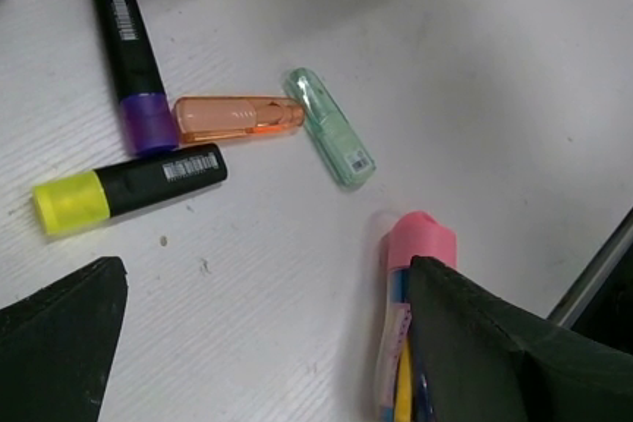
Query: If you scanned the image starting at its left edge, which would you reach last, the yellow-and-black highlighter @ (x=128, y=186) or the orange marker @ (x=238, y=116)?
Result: The orange marker
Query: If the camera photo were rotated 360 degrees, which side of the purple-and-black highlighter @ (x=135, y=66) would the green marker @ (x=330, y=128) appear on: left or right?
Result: Right
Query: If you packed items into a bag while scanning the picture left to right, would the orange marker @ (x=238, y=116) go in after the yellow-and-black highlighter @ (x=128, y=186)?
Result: Yes
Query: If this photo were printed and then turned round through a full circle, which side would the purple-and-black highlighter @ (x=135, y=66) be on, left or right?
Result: Left
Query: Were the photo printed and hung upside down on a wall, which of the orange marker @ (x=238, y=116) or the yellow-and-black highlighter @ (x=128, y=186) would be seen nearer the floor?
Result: The orange marker
